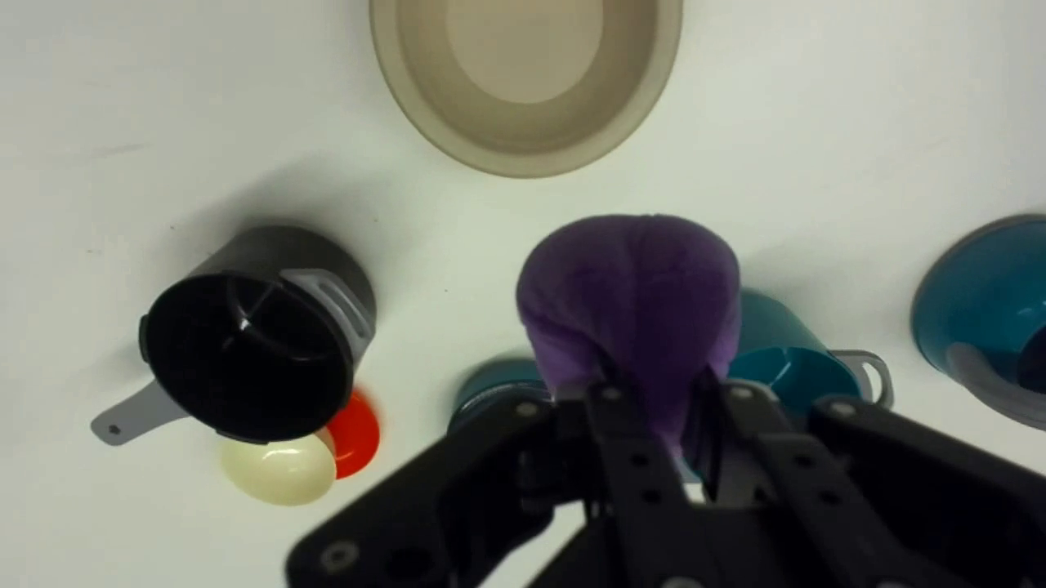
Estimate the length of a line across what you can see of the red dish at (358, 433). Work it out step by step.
True size ≈ 3.5 cm
Opposite edges: (332, 438), (380, 428)
Size in the image = sqrt((380 - 332)^2 + (438 - 428)^2) = 49 px
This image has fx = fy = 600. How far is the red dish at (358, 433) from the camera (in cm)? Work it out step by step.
Distance from the camera = focal length * true size / size in the image = 600 * 3.5 / 49 = 42.9 cm
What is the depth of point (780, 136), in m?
0.37
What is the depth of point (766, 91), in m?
0.36
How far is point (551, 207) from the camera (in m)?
0.39
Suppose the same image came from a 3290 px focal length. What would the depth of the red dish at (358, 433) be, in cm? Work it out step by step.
Distance from the camera = focal length * true size / size in the image = 3290 * 3.5 / 49 = 235.0 cm
